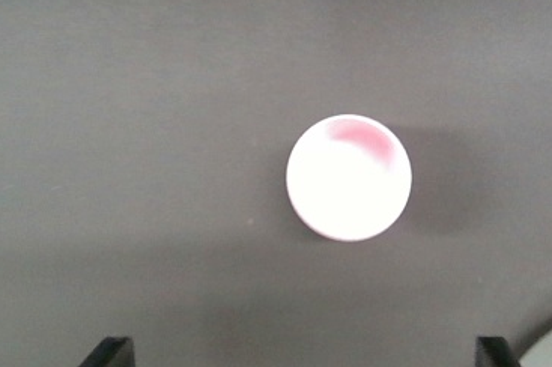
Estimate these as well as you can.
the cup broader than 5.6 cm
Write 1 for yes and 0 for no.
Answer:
1
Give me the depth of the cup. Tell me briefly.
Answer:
Around 41.0 cm.
